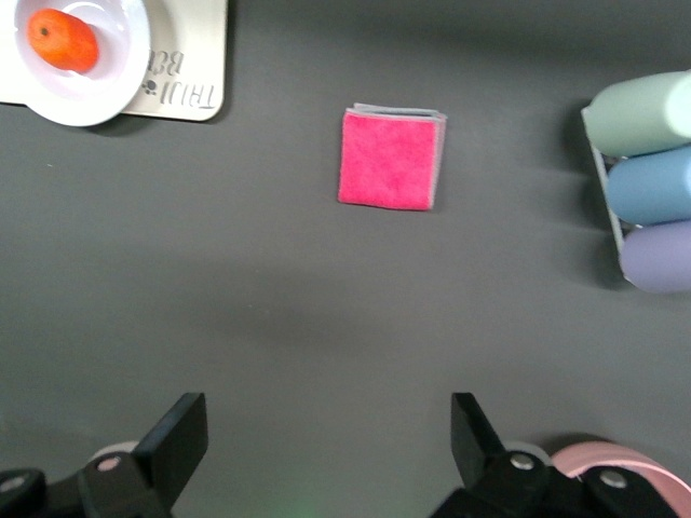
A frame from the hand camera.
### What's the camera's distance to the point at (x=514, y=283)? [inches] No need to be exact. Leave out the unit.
21

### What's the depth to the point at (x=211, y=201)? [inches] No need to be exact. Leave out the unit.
23

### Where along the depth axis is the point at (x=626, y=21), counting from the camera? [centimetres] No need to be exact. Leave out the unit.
47

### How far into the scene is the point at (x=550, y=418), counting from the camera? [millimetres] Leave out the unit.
571

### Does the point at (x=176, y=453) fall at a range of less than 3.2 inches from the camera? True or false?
False

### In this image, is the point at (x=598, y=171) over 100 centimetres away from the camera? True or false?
False

